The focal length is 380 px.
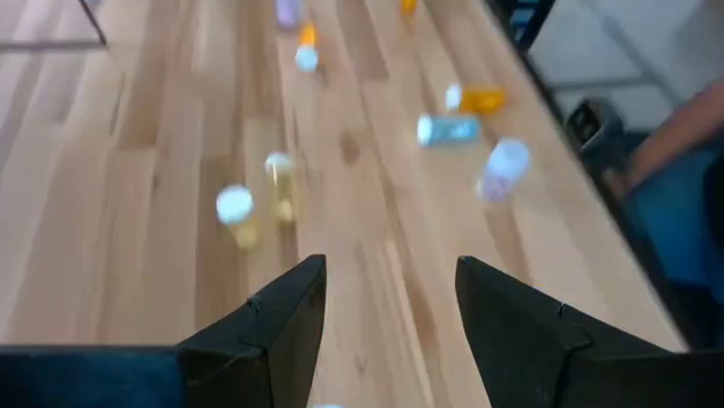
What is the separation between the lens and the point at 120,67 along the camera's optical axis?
1.419 ft

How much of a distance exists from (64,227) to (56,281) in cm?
5.1

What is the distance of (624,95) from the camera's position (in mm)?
1738

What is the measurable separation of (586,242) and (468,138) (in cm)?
15.8

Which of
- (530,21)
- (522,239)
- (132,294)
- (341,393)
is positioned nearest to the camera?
(341,393)

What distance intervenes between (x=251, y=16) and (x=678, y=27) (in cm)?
261.0

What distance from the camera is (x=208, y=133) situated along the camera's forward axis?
0.392 m

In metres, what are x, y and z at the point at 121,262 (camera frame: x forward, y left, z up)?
(0.312, 0.202, -0.049)

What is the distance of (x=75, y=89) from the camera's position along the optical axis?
40.9 cm

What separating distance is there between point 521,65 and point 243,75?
357 millimetres

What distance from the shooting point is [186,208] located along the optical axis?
0.344m

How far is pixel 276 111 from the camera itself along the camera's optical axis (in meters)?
0.416

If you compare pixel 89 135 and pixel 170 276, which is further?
pixel 89 135

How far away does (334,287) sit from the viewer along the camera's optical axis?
1.041 ft

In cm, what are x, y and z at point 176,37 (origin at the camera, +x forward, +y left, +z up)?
(46.7, 23.2, 20.8)

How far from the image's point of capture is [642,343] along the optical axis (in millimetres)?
61

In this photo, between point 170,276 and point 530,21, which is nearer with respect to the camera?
point 170,276

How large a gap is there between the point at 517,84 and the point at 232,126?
350 millimetres

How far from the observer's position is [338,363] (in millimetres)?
287

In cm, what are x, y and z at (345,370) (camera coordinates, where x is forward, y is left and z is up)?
(28.5, 1.2, -12.8)

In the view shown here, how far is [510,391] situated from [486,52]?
51.0 cm

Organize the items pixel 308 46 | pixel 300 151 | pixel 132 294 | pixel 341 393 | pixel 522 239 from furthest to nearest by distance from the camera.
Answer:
1. pixel 308 46
2. pixel 300 151
3. pixel 522 239
4. pixel 132 294
5. pixel 341 393
